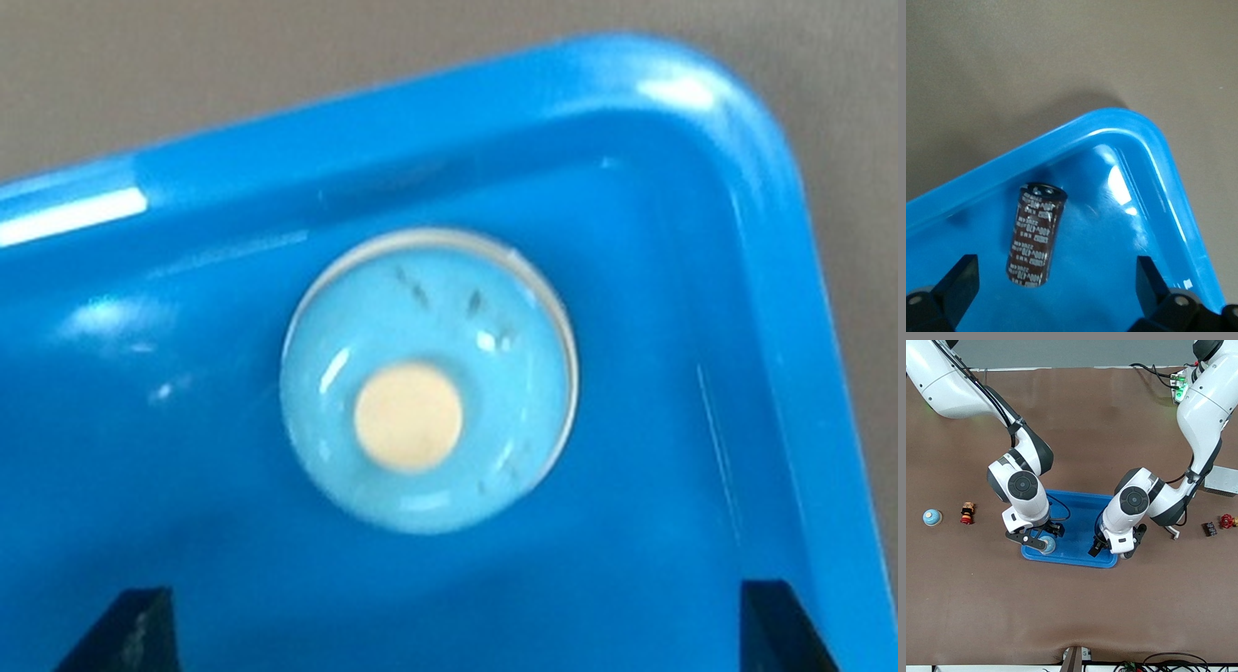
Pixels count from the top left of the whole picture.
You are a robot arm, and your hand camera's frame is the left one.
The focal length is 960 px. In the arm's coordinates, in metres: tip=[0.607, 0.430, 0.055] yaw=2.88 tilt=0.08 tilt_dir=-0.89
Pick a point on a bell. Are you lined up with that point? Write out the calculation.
Bell: at (429, 412)
Where the gripper would land: (472, 541)
Error right in the image ≈ -0.007 m
Error up in the image ≈ 0.030 m
Image right, in the arm's axes = (cos(yaw), sin(yaw)) = (cos(2.88), sin(2.88)) = (-0.966, 0.259)
Image up, in the arm's axes = (-sin(yaw), cos(yaw)) = (-0.259, -0.966)
Move = error right × image right + error up × image up = -0.007 × (-0.966, 0.259) + 0.030 × (-0.259, -0.966) = (-0.001, -0.031) m
Target = tip + move = (0.607, 0.430) + (-0.001, -0.031) = (0.606, 0.399) m
Length of the move = √((-0.001)² + (-0.031)²) = 0.031 m
Lined up (within 0.02 m)? 0.031 ≥ 0.02, so no
